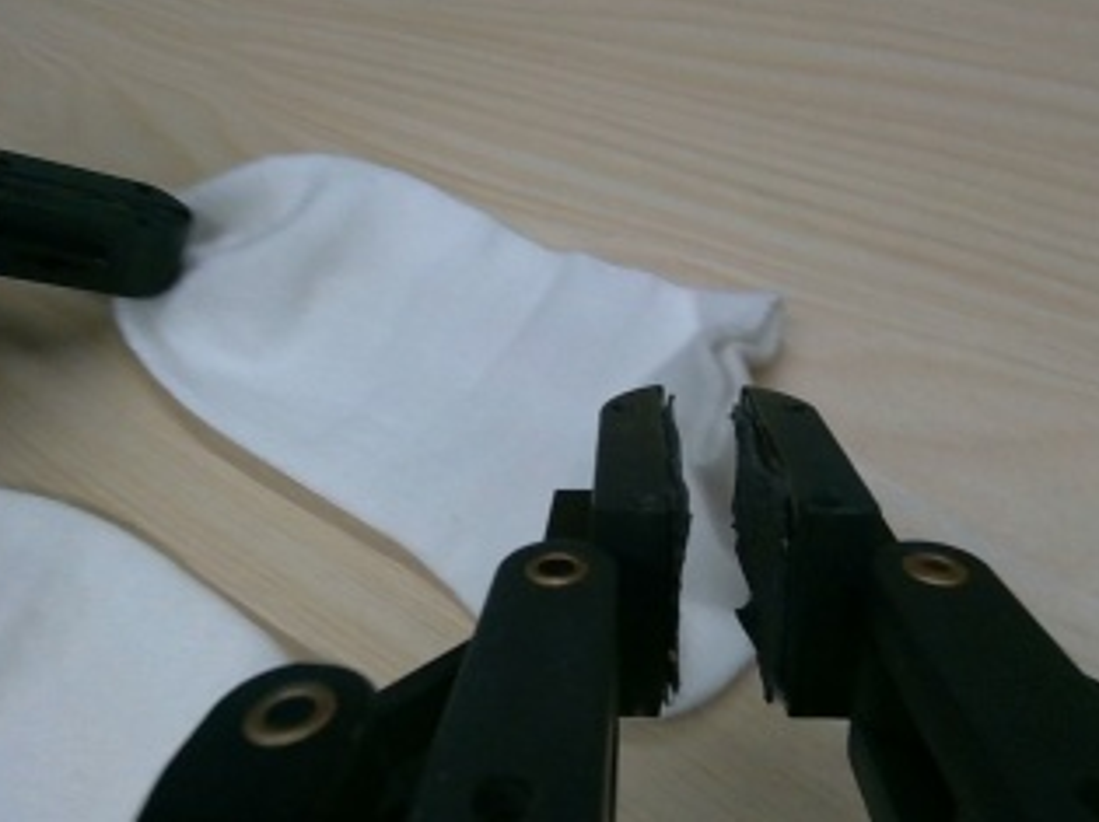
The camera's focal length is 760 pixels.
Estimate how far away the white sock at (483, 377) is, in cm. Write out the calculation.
Actual size ≈ 7.9 cm
Edges: (403, 544), (546, 248)
Size in the image = √((546 - 403)² + (544 - 248)²) = 329 px
Depth = focal length · actual size / size in the image = 760 · 7.9 / 329 = 18.2 cm
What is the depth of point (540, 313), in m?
0.18
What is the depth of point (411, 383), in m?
0.18
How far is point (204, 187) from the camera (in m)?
0.22
